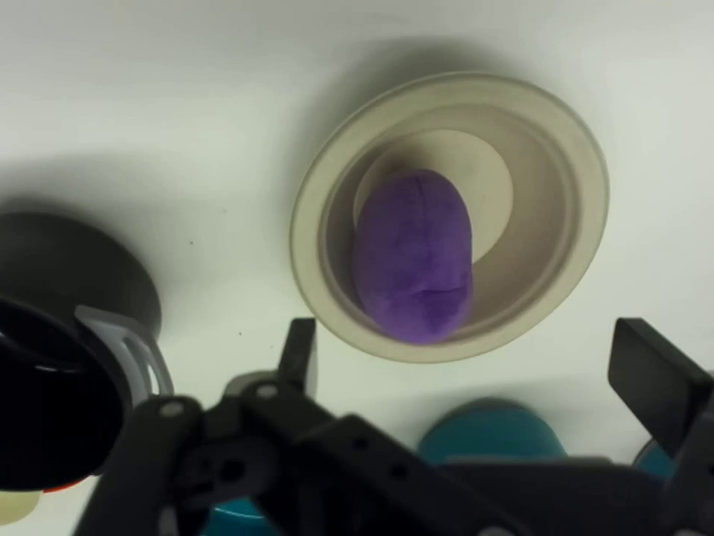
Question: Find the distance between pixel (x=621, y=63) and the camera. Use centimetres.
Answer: 27.0 cm

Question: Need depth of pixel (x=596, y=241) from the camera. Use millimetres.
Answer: 280 mm

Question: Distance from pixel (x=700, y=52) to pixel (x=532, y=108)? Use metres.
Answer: 0.108 m

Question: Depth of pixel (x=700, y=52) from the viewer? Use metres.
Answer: 0.272 m

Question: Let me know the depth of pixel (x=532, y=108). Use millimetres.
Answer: 237 mm

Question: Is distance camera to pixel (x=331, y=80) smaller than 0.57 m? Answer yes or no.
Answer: yes

